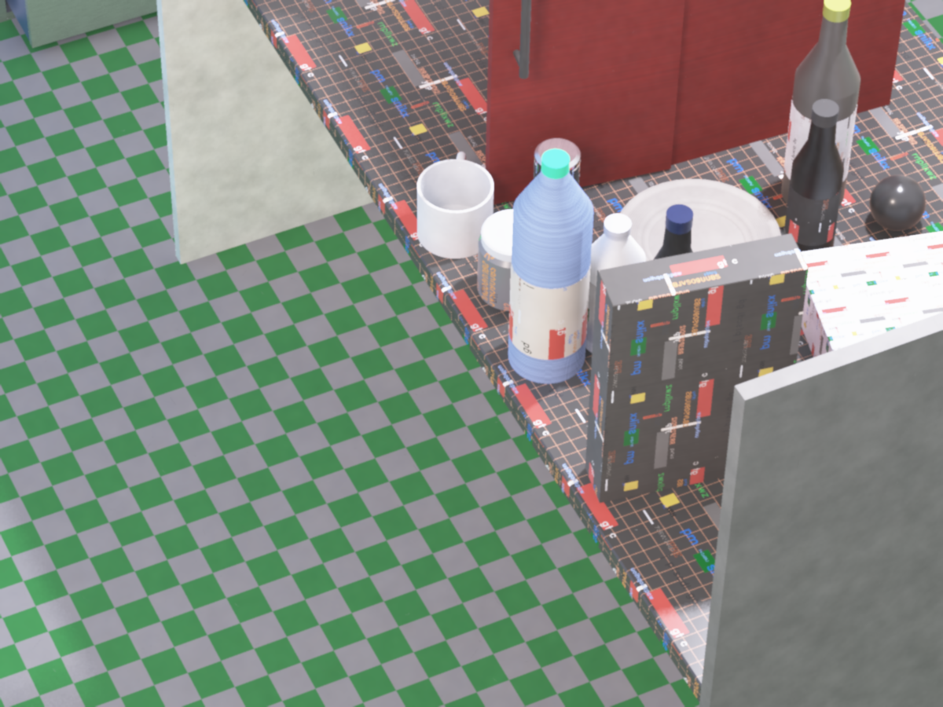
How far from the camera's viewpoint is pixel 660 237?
3809 millimetres

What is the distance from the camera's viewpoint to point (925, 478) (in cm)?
321.5

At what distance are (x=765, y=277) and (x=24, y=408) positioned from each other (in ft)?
5.363

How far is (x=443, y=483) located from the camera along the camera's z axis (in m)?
4.570

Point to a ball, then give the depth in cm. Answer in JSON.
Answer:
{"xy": [897, 203], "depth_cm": 378.0}

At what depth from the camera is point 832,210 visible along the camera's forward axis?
146.44 inches

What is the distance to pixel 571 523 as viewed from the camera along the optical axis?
4523 mm

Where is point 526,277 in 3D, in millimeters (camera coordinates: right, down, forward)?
(60, -83, 3541)

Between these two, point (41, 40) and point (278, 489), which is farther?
point (41, 40)

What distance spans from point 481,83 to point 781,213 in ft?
1.384

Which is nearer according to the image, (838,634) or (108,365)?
(838,634)

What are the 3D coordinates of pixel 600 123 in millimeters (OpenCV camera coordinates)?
(153, -271, 3799)

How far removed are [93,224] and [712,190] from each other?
1.368 m

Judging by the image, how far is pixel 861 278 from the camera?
367.4cm

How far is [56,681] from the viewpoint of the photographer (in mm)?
4323

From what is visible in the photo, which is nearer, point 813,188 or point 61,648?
point 813,188

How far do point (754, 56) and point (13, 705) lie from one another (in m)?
1.341

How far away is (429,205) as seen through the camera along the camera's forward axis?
12.264 ft
